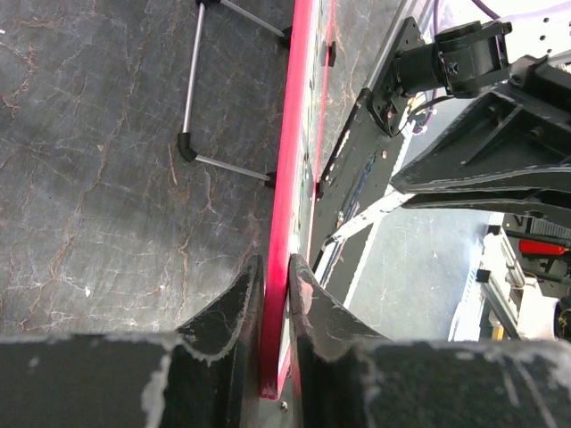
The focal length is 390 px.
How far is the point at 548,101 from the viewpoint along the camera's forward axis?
22.1 cm

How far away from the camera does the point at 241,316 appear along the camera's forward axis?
0.290 feet

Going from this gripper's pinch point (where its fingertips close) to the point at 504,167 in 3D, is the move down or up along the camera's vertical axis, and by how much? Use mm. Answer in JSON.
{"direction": "up", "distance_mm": 45}

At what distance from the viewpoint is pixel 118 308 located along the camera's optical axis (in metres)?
0.292

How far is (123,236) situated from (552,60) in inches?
19.78

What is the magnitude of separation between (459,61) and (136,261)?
0.438 m

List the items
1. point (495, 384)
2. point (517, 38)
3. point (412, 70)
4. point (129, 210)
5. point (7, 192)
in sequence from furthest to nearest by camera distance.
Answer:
point (412, 70) → point (517, 38) → point (129, 210) → point (7, 192) → point (495, 384)

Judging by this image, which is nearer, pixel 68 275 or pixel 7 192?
pixel 7 192

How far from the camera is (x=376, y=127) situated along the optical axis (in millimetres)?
539

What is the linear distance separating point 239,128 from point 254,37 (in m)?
0.096

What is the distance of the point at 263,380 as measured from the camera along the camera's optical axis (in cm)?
11.3

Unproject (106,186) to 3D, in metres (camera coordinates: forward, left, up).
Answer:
(0.286, 0.134, 0.020)

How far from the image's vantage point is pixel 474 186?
22.1 centimetres

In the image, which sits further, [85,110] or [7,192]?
[85,110]

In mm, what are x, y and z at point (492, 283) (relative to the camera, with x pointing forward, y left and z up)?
(827, -441, -150)

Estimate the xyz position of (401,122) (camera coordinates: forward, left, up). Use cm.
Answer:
(58.2, -17.5, 13.7)

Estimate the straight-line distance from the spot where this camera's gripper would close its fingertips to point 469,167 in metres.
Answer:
0.142

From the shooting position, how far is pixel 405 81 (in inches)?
21.67

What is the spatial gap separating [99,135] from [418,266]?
1.700 ft

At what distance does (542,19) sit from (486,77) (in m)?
0.078

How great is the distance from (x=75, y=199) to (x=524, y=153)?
289mm

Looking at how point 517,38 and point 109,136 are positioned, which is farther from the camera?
point 517,38

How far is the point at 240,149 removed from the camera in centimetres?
37.4

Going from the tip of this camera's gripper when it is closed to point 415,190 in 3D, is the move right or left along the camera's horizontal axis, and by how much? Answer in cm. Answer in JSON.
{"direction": "right", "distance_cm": 8.2}

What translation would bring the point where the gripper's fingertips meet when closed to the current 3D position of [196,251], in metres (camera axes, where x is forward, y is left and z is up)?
(0.191, 0.075, -0.014)

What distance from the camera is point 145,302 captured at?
307mm

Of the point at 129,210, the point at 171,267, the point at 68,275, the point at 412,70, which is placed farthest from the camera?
the point at 412,70
